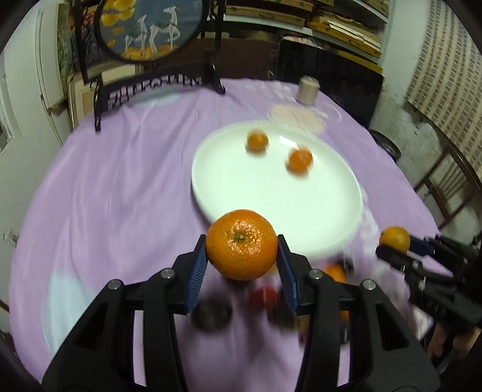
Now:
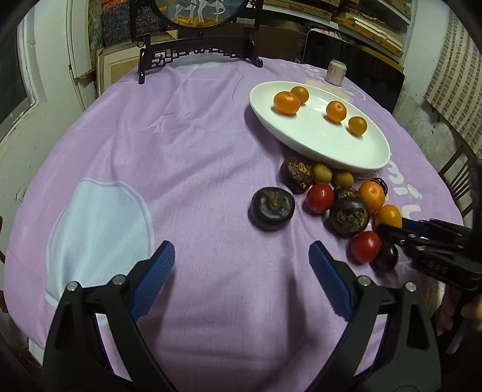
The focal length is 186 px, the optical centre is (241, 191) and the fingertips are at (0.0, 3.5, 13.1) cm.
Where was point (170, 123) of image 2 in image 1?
[116, 201]
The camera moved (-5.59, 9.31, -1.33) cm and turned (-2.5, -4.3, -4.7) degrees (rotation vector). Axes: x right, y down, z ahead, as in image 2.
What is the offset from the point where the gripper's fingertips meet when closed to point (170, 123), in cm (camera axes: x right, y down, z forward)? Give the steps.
Match in image 1: (116, 201)
Lens distortion: too large to triangulate
Depth: about 24.9 cm
Right of the camera: about -10.5 cm
Down from the camera: about -10.1 cm
Offset = (right, down, depth) - fingertips = (-10.5, -10.1, 24.9) - (0.0, 3.5, 13.1) = (-10.5, -13.6, 11.8) cm
Would the fingertips close on that exact spot? no
